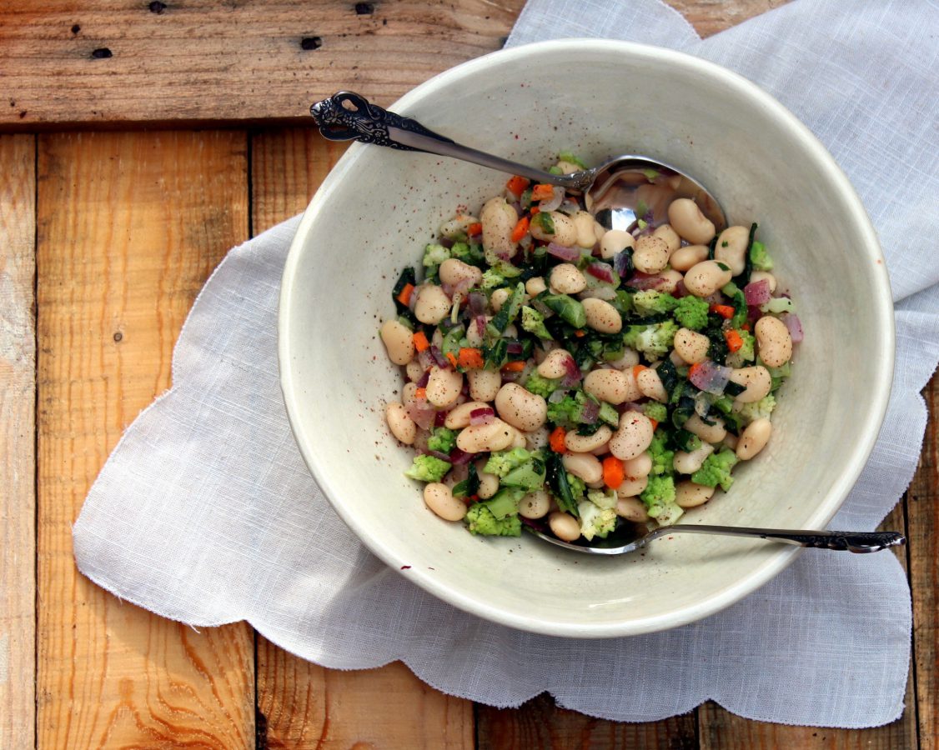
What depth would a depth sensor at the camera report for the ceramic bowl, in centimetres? Roughly 53.9 cm
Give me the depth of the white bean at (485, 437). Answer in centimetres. Roughly 51.3 cm
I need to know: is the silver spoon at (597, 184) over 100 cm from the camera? No
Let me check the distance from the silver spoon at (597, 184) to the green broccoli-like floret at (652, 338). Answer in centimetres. Roughly 6.7 cm
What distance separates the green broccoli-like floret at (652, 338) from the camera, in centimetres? Roughly 52.6 cm
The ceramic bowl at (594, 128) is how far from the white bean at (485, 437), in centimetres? Roughly 12.6 cm
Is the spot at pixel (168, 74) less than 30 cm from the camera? No
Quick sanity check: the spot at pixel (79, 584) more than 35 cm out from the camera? Yes
